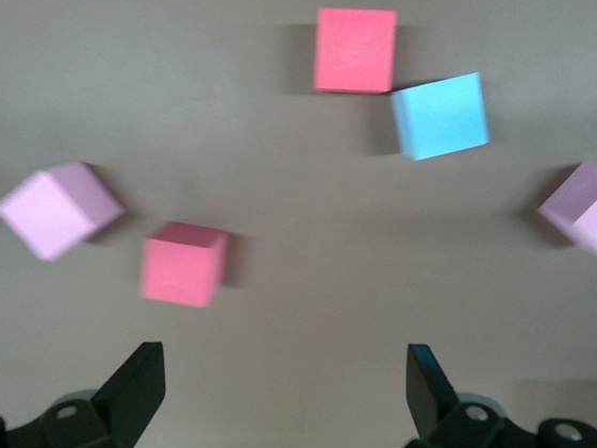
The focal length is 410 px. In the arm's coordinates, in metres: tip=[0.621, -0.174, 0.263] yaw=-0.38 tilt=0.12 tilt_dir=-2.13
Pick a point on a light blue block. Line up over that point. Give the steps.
Light blue block: pixel (438, 115)
Where the gripper would land: (306, 218)
Offset right in the image ≈ 0.113 m
Offset up in the image ≈ 0.100 m
Image right, in the arm's axes = (cos(yaw), sin(yaw)) = (cos(-0.38), sin(-0.38)) = (0.929, -0.371)
Image up, in the arm's axes = (-sin(yaw), cos(yaw)) = (0.371, 0.929)
Move = offset right × image right + offset up × image up = 0.113 × (0.929, -0.371) + 0.100 × (0.371, 0.929) = (0.142, 0.051) m
Goal = tip + move = (0.621, -0.174) + (0.142, 0.051) = (0.763, -0.123) m
Distance to move = √(0.142² + 0.051²) = 0.151 m
Lined up already (within 0.02 m)? 0.151 ≥ 0.02, so no
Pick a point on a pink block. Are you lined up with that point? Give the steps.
Pink block: pixel (355, 38)
Where the gripper would land: (306, 218)
Offset right in the image ≈ 0.044 m
Offset up in the image ≈ 0.161 m
Image right, in the arm's axes = (cos(yaw), sin(yaw)) = (cos(-0.38), sin(-0.38)) = (0.929, -0.371)
Image up, in the arm's axes = (-sin(yaw), cos(yaw)) = (0.371, 0.929)
Move = offset right × image right + offset up × image up = 0.044 × (0.929, -0.371) + 0.161 × (0.371, 0.929) = (0.101, 0.133) m
Goal = tip + move = (0.621, -0.174) + (0.101, 0.133) = (0.722, -0.041) m
Distance to move = √(0.101² + 0.133²) = 0.167 m
Lined up (within 0.02 m)? 0.167 ≥ 0.02, so no
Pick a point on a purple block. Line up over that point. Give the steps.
Purple block: pixel (60, 205)
Where the gripper would land: (306, 218)
Offset right in the image ≈ -0.219 m
Offset up in the image ≈ 0.028 m
Image right, in the arm's axes = (cos(yaw), sin(yaw)) = (cos(-0.38), sin(-0.38)) = (0.929, -0.371)
Image up, in the arm's axes = (-sin(yaw), cos(yaw)) = (0.371, 0.929)
Move = offset right × image right + offset up × image up = -0.219 × (0.929, -0.371) + 0.028 × (0.371, 0.929) = (-0.193, 0.107) m
Goal = tip + move = (0.621, -0.174) + (-0.193, 0.107) = (0.428, -0.067) m
Distance to move = √((-0.193)² + 0.107²) = 0.221 m
Lined up already (within 0.02 m)? 0.221 ≥ 0.02, so no
